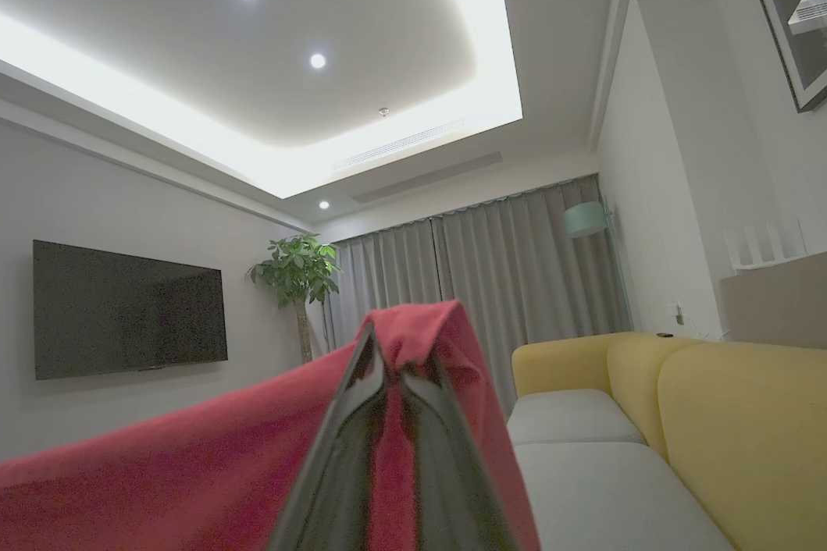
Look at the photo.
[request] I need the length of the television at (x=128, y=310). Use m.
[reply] Maybe 1.2 m.
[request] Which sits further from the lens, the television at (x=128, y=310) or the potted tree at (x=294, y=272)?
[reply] The potted tree lies farther out.
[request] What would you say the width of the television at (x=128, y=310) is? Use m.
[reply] Just about 0.7 m.
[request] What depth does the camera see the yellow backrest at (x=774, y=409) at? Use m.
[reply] Roughly 0.6 m.
